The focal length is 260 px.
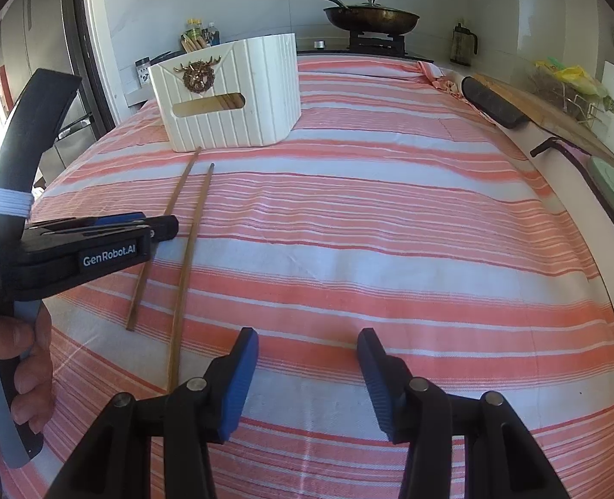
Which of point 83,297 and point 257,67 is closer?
point 83,297

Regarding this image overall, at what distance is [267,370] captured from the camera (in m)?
0.115

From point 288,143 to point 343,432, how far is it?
268mm

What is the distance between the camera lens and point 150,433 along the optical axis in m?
0.057

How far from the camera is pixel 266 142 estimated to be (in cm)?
27.1

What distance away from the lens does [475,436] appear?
5.3 cm

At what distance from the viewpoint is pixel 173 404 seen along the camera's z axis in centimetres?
6.1

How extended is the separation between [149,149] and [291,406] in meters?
0.383

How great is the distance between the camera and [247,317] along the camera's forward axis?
13.5cm

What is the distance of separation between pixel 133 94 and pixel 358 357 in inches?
40.57

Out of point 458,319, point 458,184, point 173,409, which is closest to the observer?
point 173,409

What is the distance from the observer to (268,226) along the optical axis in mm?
184

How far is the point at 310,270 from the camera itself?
0.506 feet

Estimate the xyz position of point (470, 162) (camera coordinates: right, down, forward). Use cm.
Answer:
(17.2, -9.4, 22.9)

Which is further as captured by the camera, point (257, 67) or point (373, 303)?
point (257, 67)

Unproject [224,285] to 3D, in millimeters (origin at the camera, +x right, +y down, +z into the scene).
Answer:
(-49, 21, 150)

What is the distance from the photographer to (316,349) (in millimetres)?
121

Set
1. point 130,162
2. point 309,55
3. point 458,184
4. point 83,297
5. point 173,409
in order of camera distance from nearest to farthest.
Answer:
point 173,409, point 83,297, point 458,184, point 130,162, point 309,55

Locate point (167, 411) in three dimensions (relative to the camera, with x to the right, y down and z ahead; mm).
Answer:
(-41, 46, 58)

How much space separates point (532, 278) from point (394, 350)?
12.0 cm

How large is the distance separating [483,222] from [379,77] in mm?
528

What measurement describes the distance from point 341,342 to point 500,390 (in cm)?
9.0

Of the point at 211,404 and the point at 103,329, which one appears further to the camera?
the point at 103,329
